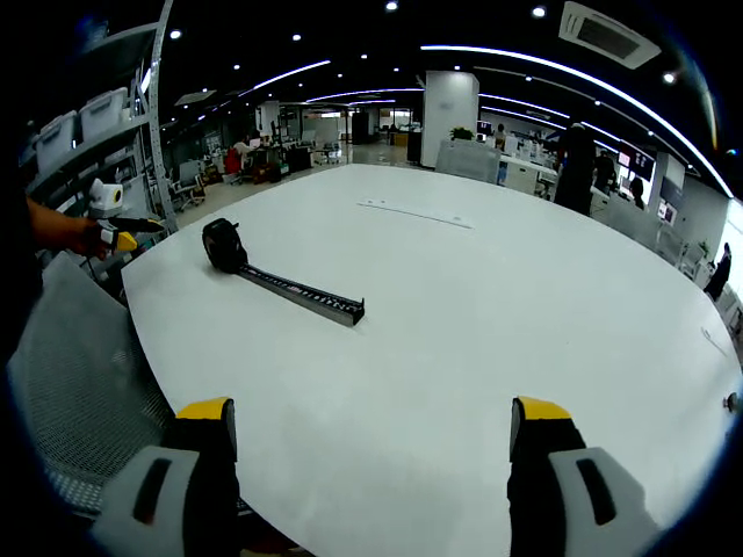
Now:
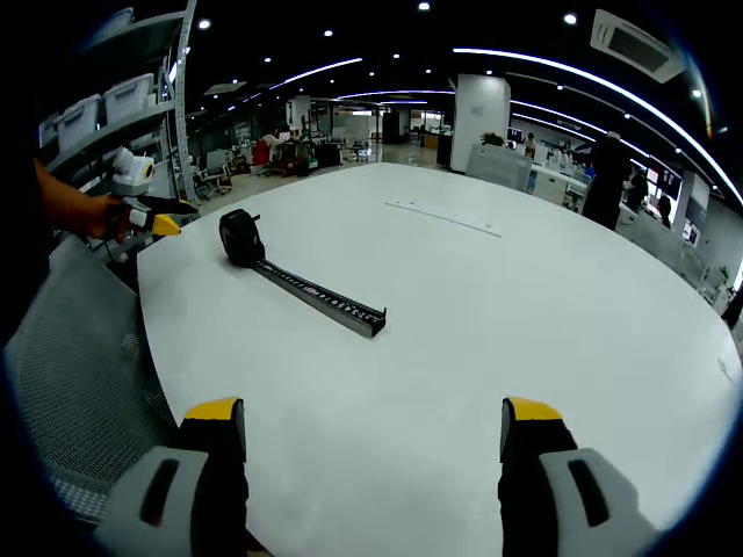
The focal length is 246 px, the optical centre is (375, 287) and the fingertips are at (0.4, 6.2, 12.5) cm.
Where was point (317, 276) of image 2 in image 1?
[298, 276]
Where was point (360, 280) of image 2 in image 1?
[339, 276]
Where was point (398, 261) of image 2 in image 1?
[374, 257]
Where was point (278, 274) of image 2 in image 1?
[261, 277]
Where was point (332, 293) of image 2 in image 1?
[314, 289]
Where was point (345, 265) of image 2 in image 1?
[324, 264]
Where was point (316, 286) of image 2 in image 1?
[298, 284]
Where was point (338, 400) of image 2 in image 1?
[327, 394]
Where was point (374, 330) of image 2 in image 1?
[354, 319]
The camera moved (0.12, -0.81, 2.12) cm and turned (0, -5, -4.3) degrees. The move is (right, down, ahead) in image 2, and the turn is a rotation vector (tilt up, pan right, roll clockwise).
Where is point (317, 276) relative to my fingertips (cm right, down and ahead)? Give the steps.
Same point in image 1: (298, 276)
Lens distortion: small
Without the rotation = (298, 276) rotated by (0, 5, 4.3) degrees = (322, 271)
Shift in x = 322 - 317 = 5 px, too small to triangulate
Depth ≈ 33.8 cm
Right of the camera = (x - centre x) * depth / focal length = (317 - 375) * 33.8 / 246 = -8.0 cm
Down from the camera = (y - centre y) * depth / focal length = (276 - 287) * 33.8 / 246 = -1.5 cm
Offset = (right, down, depth) - fingertips = (-8.0, -1.5, 33.8) - (0.4, 6.2, 12.5) = (-8.4, -7.7, 21.3) cm
Would the fingertips close on that exact spot? no
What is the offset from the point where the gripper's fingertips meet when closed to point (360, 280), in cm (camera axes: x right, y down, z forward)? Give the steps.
Same point in image 1: (339, 276)
Lens distortion: small
Without the rotation = (339, 276) rotated by (0, 5, 4.3) degrees = (362, 274)
Shift in y = 274 - 280 = -6 px, too small to triangulate
Depth ≈ 33.1 cm
Right of the camera = (x - centre x) * depth / focal length = (360 - 375) * 33.1 / 246 = -2.0 cm
Down from the camera = (y - centre y) * depth / focal length = (280 - 287) * 33.1 / 246 = -0.9 cm
Offset = (right, down, depth) - fingertips = (-2.0, -0.9, 33.1) - (0.4, 6.2, 12.5) = (-2.4, -7.1, 20.6) cm
Would the fingertips close on that exact spot? no
